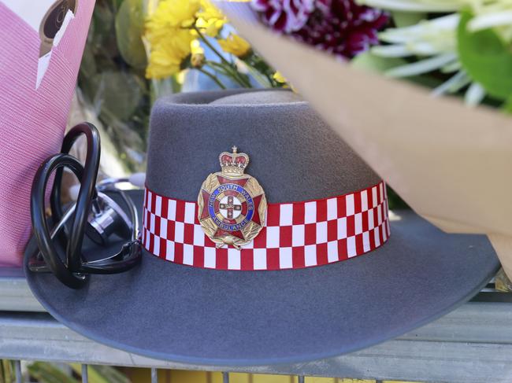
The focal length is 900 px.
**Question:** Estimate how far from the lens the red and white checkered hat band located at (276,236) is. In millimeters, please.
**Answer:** 628 millimeters.

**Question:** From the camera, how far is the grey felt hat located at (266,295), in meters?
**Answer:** 0.614 meters.

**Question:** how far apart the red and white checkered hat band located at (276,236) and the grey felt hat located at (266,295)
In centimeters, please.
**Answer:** 4.3 centimeters.

